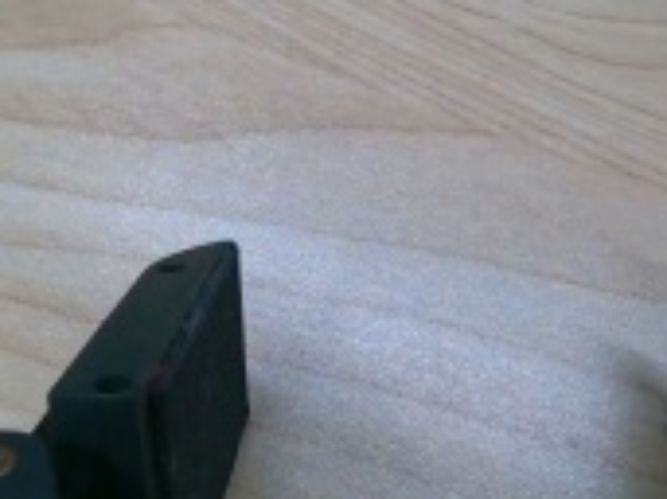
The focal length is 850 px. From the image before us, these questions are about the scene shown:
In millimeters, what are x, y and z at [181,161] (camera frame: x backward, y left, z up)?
(-128, 22, 13)

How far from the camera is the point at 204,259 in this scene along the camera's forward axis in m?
0.09

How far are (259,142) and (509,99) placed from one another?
39 millimetres

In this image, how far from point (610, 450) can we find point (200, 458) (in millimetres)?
54

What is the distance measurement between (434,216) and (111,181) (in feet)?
0.16

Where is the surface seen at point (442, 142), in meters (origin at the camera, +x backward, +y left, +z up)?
(-0.128, -0.017, 0.016)

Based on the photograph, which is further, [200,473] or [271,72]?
[271,72]

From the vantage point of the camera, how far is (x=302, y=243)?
120mm

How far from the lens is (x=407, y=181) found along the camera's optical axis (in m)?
0.12

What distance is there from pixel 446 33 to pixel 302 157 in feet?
0.11

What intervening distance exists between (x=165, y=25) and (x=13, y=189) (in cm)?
3.7

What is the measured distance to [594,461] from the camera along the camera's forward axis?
0.10 meters

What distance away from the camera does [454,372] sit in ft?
0.36

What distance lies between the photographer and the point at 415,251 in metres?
0.12

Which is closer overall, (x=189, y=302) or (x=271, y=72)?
(x=189, y=302)

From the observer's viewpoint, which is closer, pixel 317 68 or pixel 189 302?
pixel 189 302

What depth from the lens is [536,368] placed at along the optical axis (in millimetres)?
109

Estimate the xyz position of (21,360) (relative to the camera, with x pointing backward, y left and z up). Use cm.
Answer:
(-11.3, 4.0, -1.5)

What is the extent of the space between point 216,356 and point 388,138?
0.06 metres

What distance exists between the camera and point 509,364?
0.11m

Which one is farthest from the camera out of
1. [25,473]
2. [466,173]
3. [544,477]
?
[466,173]

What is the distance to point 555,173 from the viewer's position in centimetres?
12.4

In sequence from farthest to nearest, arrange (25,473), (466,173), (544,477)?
1. (466,173)
2. (544,477)
3. (25,473)
